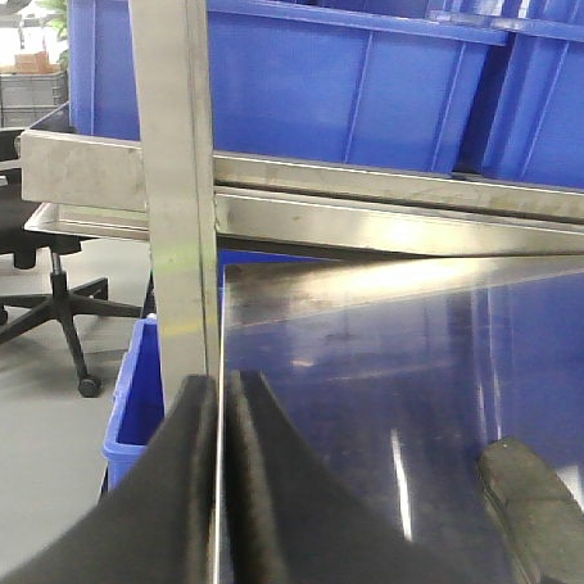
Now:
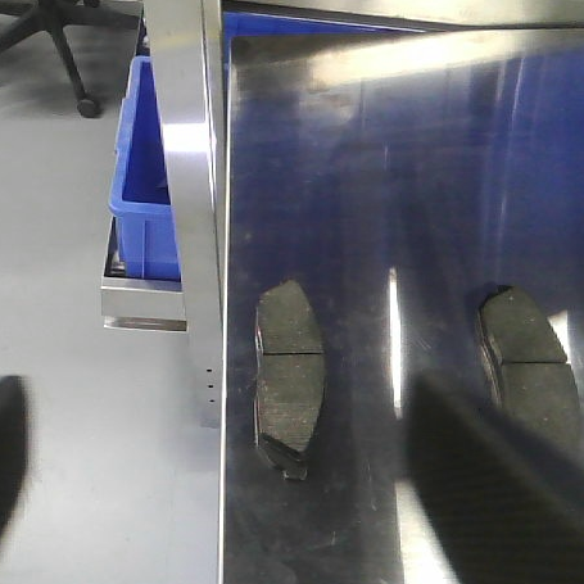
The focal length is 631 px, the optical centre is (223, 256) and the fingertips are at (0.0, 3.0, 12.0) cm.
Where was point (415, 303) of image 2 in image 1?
[415, 458]
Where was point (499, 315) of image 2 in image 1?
[496, 460]
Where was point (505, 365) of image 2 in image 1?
[509, 503]
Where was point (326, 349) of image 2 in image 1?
[327, 497]
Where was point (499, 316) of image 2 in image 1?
[497, 461]
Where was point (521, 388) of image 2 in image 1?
[530, 523]
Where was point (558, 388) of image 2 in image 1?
[569, 522]
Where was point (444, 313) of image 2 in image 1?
[444, 467]
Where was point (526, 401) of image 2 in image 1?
[537, 535]
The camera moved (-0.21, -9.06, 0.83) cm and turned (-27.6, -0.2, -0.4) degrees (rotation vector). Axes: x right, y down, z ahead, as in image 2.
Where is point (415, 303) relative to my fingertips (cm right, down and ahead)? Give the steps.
Same point in image 1: (415, 458)
Lens distortion: small
With the camera's turn undone = (415, 458) rotated by (27.6, 0.2, 0.4) degrees = (411, 148)
Shift in y = 148 - 303 = -155 px
Pixels from centre = 148 - 256 = -108 px
Depth = (focal length × move down - pixels from centre × move ahead) / shift = (631 × (-9.06) - (-108) × 0.83) / (-155) = (-5716.86 - (-89.64)) / (-155) = -5627.22 / (-155) = 36.3 cm
Right of the camera = (x - centre x) × depth / focal length = (415 - 223) × 36.3 / 631 = 11.0 cm
Down from the camera = (y - centre y) × depth / focal length = (303 - 256) × 36.3 / 631 = 2.7 cm
From the fingertips = (right, down, depth) - fingertips = (11.0, 2.7, 36.3) - (0.0, 3.0, 12.0) = (11.0, -0.3, 24.3) cm
If I closed now, would that point be between the fingertips? no
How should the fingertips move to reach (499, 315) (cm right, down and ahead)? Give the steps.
Same point in image 1: (496, 460)
Lens distortion: small
With the camera's turn undone = (496, 460) rotated by (27.6, 0.2, 0.4) degrees = (489, 150)
Shift in y = 150 - 315 = -165 px
Pixels from centre = 150 - 256 = -106 px
Depth = (focal length × move down - pixels from centre × move ahead) / shift = (631 × (-9.06) - (-106) × 0.83) / (-165) = (-5716.86 - (-87.98)) / (-165) = -5628.88 / (-165) = 34.1 cm
Right of the camera = (x - centre x) × depth / focal length = (499 - 223) × 34.1 / 631 = 14.9 cm
Down from the camera = (y - centre y) × depth / focal length = (315 - 256) × 34.1 / 631 = 3.2 cm
From the fingertips = (right, down, depth) - fingertips = (14.9, 3.2, 34.1) - (0.0, 3.0, 12.0) = (14.9, 0.2, 22.1) cm
If I closed now, would that point be between the fingertips? no
